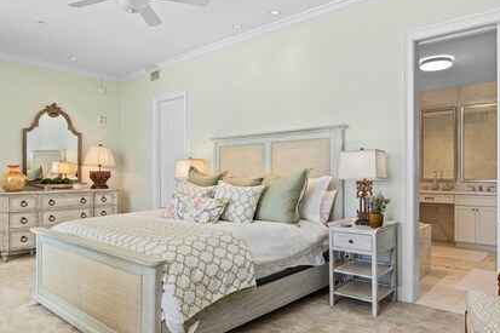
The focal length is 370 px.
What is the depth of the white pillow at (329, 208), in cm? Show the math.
Endpoints: (332, 189), (323, 223)
True span ≈ 34.4 cm
Span in the image = sqrt((332 - 323)^2 + (223 - 189)^2) = 35 px
Distance = focal length * true span / span in the image = 370 * 34.4 / 35 = 363.7 cm
